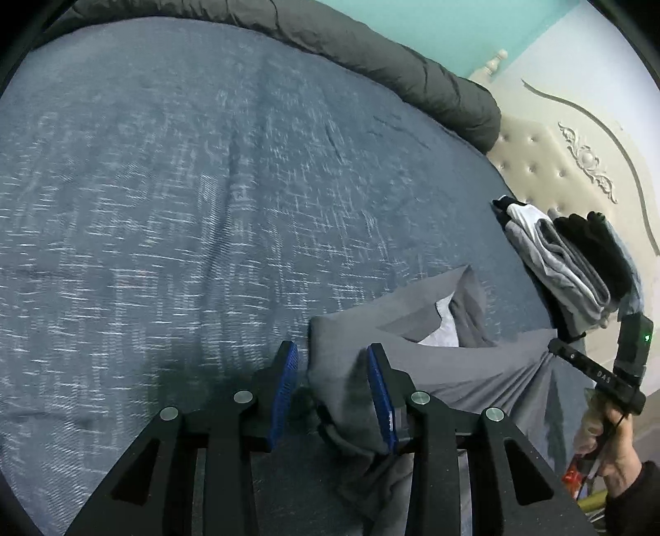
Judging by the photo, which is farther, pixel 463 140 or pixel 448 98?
pixel 463 140

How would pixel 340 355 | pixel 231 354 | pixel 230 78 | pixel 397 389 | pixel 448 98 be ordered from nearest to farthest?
pixel 397 389 → pixel 231 354 → pixel 340 355 → pixel 230 78 → pixel 448 98

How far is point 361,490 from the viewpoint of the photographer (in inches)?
4.04

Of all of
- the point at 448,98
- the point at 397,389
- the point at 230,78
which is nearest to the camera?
the point at 397,389

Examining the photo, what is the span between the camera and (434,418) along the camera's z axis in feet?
0.209

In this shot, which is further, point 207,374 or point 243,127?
point 243,127

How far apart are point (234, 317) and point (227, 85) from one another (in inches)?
10.64

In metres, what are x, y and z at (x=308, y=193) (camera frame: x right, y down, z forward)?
(-0.018, -0.066, 0.184)

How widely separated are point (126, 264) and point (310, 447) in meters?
0.128

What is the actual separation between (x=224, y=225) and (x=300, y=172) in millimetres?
88

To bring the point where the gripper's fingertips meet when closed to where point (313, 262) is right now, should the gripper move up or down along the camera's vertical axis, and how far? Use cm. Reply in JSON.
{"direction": "up", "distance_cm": 4.7}

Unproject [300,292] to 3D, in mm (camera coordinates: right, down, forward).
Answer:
(-18, 6, 144)

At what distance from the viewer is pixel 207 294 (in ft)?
0.373

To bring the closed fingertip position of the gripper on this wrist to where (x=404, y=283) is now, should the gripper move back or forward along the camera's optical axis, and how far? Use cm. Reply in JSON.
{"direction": "forward", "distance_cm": 6.7}

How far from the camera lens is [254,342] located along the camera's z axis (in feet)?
0.384

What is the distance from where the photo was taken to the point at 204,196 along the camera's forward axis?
134 millimetres

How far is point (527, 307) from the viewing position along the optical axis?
14.13 inches

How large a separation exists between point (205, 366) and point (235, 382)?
0.015m

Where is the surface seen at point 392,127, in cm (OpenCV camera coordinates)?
(11.4, -29.3, 41.0)

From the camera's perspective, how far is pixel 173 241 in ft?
0.370

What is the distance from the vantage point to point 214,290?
0.382 feet

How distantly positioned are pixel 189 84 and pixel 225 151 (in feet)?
0.443

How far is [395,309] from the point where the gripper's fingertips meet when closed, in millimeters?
56

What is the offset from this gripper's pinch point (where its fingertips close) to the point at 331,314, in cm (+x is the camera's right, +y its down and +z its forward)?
(0.0, -1.6, 1.7)

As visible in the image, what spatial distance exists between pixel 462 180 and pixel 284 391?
57.6 centimetres

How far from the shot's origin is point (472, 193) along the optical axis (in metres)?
0.481
